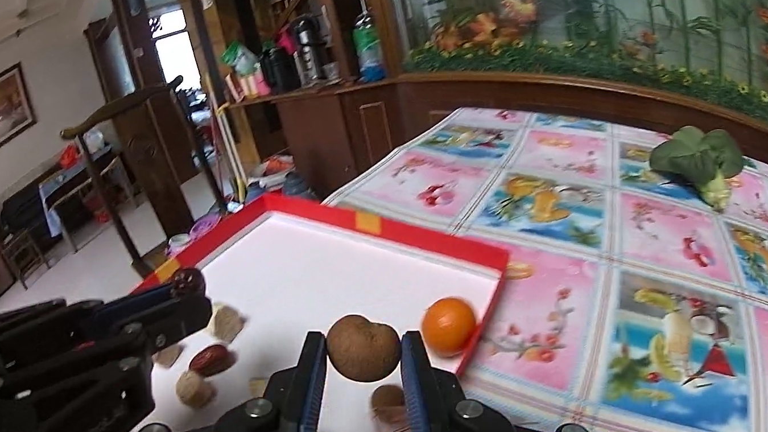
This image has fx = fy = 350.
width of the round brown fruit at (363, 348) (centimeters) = 2.5
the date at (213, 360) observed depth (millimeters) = 209
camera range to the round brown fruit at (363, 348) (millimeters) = 109
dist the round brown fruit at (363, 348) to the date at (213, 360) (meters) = 0.145
